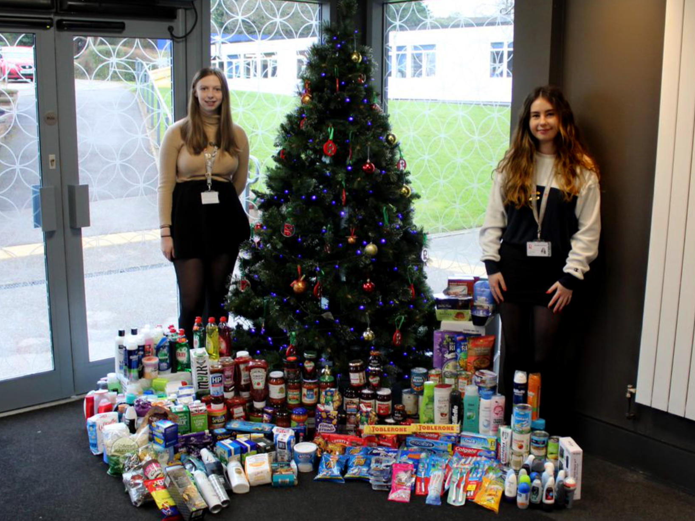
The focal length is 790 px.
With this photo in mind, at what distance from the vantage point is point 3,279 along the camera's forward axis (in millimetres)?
3884

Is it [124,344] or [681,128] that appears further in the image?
[124,344]

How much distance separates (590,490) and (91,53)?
3129mm

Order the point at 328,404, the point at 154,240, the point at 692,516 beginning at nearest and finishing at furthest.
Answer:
1. the point at 692,516
2. the point at 328,404
3. the point at 154,240

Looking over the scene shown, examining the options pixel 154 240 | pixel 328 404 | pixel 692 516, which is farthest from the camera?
pixel 154 240

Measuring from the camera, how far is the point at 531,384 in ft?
11.3

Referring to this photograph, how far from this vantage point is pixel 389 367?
4.03 m

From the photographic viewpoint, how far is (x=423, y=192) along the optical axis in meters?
4.64

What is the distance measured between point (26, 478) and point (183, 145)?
1741 mm

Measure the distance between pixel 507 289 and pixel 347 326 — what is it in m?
0.87

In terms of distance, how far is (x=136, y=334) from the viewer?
3915mm

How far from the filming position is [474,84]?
4328 mm

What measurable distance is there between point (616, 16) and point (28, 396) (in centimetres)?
335

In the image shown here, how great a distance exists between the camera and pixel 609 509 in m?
3.10

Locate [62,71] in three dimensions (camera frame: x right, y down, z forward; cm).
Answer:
(-141, -94, 388)

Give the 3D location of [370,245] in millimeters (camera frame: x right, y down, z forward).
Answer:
(112, -72, 3855)

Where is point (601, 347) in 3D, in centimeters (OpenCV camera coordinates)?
(114, 39, 352)

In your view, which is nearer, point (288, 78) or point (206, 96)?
point (206, 96)

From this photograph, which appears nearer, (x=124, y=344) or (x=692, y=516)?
(x=692, y=516)

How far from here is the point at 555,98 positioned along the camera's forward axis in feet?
11.0

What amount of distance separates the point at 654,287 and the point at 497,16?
5.81 feet

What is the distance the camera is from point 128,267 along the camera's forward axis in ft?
14.1

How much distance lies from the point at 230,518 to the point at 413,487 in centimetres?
76
